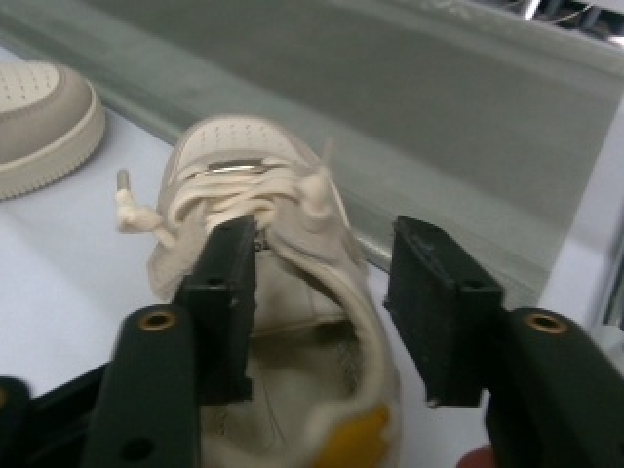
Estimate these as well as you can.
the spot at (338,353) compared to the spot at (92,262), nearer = spot at (338,353)
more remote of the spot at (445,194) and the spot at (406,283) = spot at (445,194)
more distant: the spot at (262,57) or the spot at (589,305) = spot at (262,57)
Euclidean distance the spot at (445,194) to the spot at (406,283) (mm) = 131
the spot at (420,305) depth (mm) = 89
